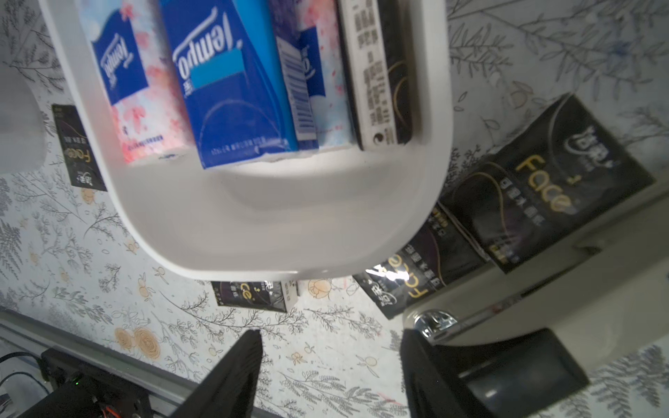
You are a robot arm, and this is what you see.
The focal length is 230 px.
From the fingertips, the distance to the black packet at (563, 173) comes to 11.5 cm.
